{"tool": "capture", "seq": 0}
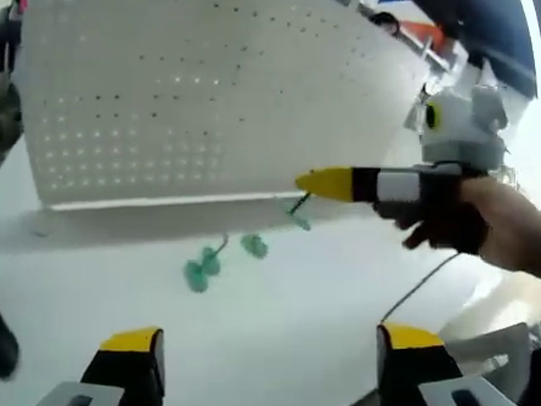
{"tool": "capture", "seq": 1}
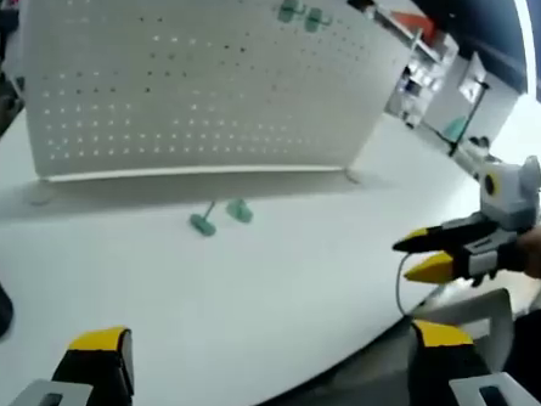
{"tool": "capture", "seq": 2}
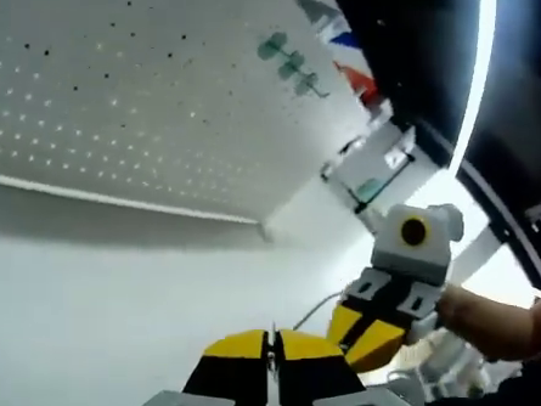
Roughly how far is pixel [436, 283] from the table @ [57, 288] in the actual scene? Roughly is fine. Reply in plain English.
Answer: About 37 cm.
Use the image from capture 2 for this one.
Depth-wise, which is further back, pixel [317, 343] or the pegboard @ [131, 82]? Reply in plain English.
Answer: The pegboard @ [131, 82] is farther.
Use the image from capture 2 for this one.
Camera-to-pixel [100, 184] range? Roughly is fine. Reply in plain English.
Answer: I'd estimate 31 cm.
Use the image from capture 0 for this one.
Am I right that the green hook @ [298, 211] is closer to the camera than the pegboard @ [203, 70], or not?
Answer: No
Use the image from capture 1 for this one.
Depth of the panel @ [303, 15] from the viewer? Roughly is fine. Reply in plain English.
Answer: Around 33 cm.
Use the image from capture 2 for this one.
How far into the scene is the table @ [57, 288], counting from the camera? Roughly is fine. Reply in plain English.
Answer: 19 cm from the camera.
